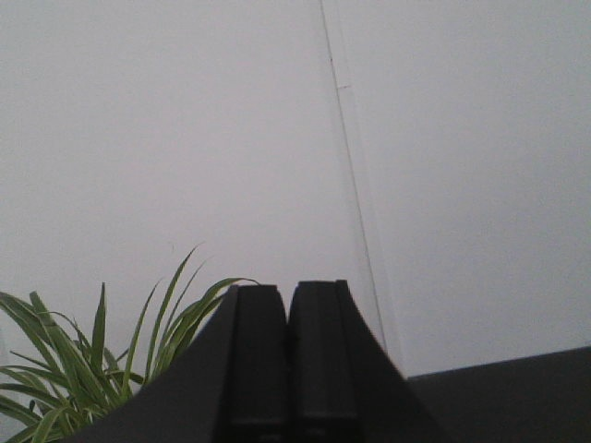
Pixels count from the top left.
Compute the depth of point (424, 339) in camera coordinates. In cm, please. 86.3 cm
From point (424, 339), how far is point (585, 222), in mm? 365 mm
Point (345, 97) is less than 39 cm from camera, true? no
